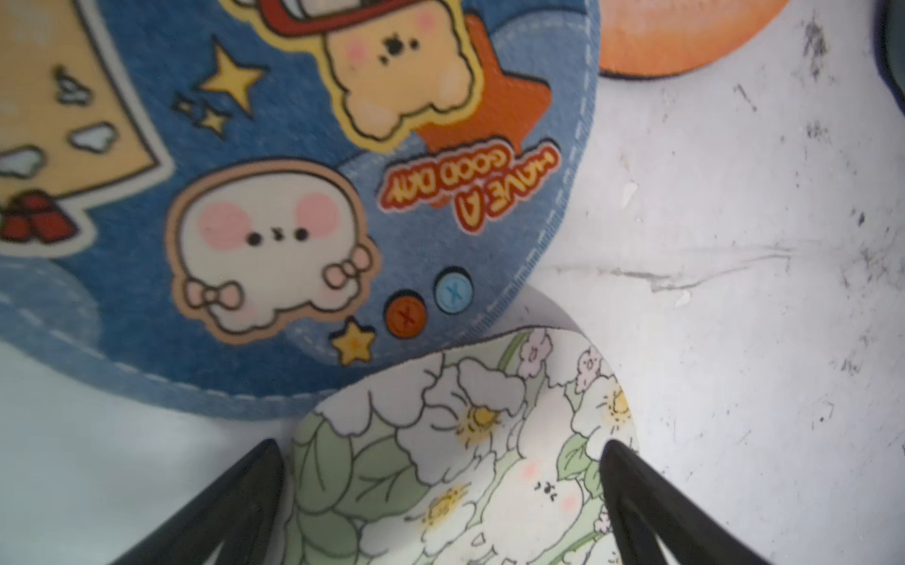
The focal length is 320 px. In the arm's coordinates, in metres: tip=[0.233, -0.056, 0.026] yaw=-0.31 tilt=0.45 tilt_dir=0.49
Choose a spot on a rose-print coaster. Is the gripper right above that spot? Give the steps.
Rose-print coaster: pixel (448, 457)
Going straight down, the gripper lands at: (441, 443)
Error right in the picture ~ 0.002 m
Error up in the picture ~ -0.006 m
Picture right, in the arm's axes = (cos(yaw), sin(yaw)) = (cos(-0.31), sin(-0.31)) = (0.952, -0.305)
Picture up, in the arm's axes = (-sin(yaw), cos(yaw)) = (0.305, 0.952)
Move = error right * picture right + error up * picture up = 0.002 * (0.952, -0.305) + (-0.006) * (0.305, 0.952) = (0.000, -0.006) m
New position = tip + move = (0.233, -0.056) + (0.000, -0.006) = (0.233, -0.062) m
Distance to move = sqrt(0.000**2 + (-0.006)**2) = 0.006 m
Lined up (within 0.02 m)? 0.006 < 0.02, so yes
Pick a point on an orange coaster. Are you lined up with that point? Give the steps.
Orange coaster: pixel (661, 38)
Going straight down, the gripper lands at: (441, 443)
Error right in the picture ~ 0.072 m
Error up in the picture ~ 0.120 m
Picture right, in the arm's axes = (cos(yaw), sin(yaw)) = (cos(-0.31), sin(-0.31)) = (0.952, -0.305)
Picture up, in the arm's axes = (-sin(yaw), cos(yaw)) = (0.305, 0.952)
Move = error right * picture right + error up * picture up = 0.072 * (0.952, -0.305) + 0.120 * (0.305, 0.952) = (0.105, 0.092) m
New position = tip + move = (0.233, -0.056) + (0.105, 0.092) = (0.338, 0.036) m
Distance to move = sqrt(0.105**2 + 0.092**2) = 0.140 m
Lined up (within 0.02 m)? 0.140 >= 0.02, so no
